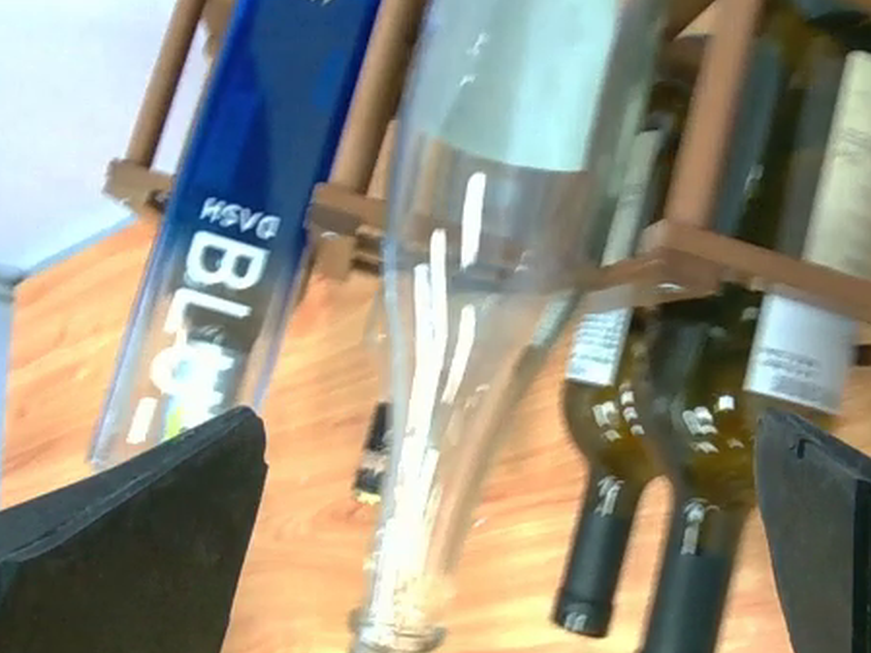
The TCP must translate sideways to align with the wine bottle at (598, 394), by 32 mm to the right.
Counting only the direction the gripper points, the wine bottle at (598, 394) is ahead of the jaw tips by 145 mm.
